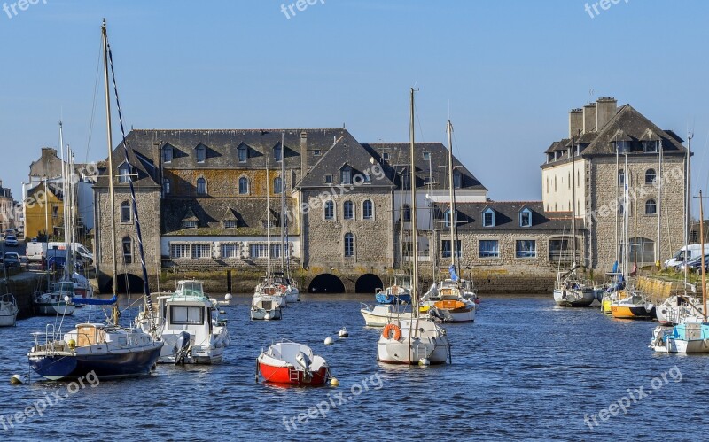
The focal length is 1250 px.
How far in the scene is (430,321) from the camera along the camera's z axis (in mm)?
43938

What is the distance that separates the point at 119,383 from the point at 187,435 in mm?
7922

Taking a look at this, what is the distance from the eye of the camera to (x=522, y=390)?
38812 millimetres

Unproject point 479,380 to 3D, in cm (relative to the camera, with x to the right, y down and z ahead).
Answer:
(409, 520, 4075)

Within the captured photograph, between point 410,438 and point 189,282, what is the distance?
980 inches

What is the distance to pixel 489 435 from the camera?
31156 mm

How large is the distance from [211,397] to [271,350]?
3306 millimetres

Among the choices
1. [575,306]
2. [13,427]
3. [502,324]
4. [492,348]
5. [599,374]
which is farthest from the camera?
[575,306]

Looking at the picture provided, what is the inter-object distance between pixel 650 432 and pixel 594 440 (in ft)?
6.31

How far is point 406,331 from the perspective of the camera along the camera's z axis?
43625 millimetres

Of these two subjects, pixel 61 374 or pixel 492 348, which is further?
pixel 492 348

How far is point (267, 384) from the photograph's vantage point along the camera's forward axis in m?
38.8

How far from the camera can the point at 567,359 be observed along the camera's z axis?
4759cm

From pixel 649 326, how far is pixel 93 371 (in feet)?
109

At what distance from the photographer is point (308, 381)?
126 feet

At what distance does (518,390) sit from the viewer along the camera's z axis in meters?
38.8

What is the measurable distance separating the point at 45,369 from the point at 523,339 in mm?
24508

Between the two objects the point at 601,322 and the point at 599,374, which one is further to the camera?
the point at 601,322

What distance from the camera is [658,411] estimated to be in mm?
34750

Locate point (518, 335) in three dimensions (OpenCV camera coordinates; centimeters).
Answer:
(751, 525, 5744)

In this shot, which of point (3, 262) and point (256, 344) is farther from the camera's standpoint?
point (3, 262)

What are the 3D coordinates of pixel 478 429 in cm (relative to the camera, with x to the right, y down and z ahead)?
(316, 533, 3198)

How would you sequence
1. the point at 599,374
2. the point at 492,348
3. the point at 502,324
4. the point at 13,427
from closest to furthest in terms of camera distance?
1. the point at 13,427
2. the point at 599,374
3. the point at 492,348
4. the point at 502,324
